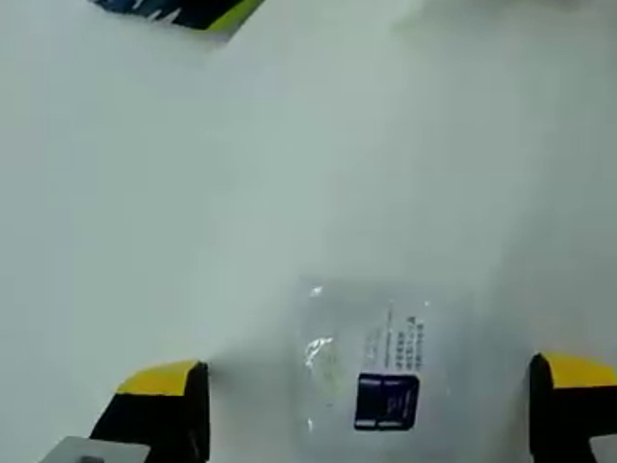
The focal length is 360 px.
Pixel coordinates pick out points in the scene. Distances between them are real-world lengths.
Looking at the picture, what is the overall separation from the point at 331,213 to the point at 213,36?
115mm

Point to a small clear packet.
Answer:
(373, 369)

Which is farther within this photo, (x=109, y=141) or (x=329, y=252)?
(x=109, y=141)

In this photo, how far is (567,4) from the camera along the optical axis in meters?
0.13

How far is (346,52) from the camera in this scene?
145 millimetres

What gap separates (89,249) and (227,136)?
0.09m

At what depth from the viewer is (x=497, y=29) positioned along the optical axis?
13.7 centimetres

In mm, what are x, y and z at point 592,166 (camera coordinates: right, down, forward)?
(123, -26, 116)

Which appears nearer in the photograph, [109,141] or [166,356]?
[166,356]

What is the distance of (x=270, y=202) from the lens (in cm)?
13.6

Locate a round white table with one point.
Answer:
(312, 148)

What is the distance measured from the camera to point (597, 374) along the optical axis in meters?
0.07

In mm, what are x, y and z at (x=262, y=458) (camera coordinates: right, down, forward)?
(-21, 87, 116)

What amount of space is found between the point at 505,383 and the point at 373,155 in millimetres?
102

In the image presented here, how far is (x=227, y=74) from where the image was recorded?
0.15 metres

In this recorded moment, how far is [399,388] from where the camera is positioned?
114mm

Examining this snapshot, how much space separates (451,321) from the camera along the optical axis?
11.6 centimetres

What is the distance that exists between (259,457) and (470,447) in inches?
3.11
